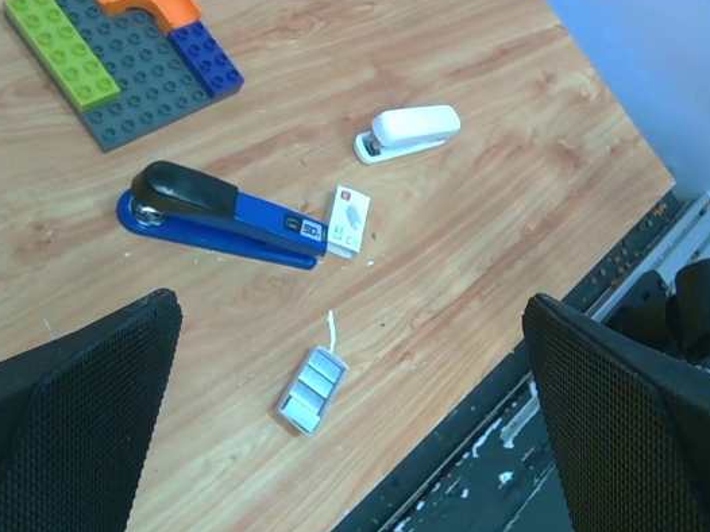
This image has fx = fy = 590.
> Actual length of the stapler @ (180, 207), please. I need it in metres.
0.145
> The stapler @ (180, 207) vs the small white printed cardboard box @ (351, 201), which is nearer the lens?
stapler
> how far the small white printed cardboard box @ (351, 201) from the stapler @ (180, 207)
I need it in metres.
0.156
